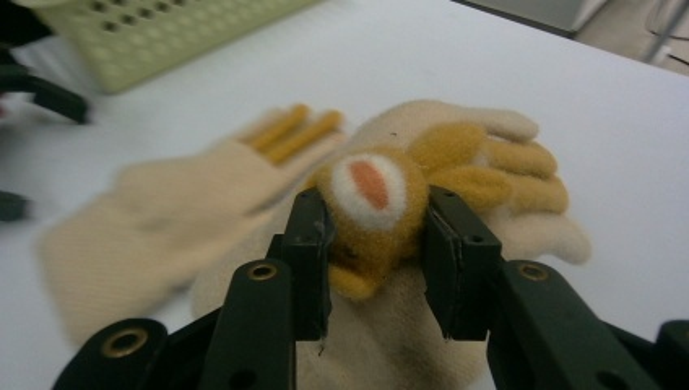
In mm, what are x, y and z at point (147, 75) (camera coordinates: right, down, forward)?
(-177, -109, 316)

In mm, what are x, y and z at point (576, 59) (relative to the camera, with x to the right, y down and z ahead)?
(205, -120, 307)

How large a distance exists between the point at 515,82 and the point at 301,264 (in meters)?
0.29

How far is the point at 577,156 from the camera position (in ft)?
0.78

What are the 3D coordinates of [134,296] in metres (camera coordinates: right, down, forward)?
(-0.114, 0.055, 0.191)

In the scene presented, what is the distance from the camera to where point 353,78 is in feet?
1.01

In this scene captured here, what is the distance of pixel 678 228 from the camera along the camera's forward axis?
0.661 feet

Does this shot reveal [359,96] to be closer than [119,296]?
No

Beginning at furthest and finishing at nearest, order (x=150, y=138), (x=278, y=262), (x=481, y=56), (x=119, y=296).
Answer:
(x=481, y=56)
(x=150, y=138)
(x=119, y=296)
(x=278, y=262)

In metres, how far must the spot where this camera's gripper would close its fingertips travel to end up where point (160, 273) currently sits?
0.14

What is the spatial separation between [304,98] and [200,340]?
25.3 cm

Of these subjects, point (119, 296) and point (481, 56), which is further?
point (481, 56)

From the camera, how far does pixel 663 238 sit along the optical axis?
198 mm

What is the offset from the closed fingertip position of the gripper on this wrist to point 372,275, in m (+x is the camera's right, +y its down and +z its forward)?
(-0.001, 0.013, -0.016)

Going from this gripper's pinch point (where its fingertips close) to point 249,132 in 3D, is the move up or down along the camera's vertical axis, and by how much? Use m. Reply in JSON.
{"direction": "up", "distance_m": 0.054}

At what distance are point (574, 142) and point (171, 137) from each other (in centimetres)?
29.8

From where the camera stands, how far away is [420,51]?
33.0 cm

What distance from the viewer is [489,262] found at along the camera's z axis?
74 millimetres

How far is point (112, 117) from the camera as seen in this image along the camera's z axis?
0.29 metres

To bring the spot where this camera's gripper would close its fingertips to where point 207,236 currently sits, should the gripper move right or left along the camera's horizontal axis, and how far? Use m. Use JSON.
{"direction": "left", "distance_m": 0.087}

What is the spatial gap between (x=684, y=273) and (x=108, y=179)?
357mm

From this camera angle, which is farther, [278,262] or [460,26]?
[460,26]

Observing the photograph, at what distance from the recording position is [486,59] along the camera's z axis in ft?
1.03

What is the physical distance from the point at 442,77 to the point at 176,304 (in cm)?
26.5

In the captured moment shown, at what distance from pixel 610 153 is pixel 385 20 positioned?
0.24 meters

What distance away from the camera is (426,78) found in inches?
11.91

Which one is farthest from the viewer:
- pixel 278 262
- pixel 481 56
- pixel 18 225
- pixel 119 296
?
pixel 481 56
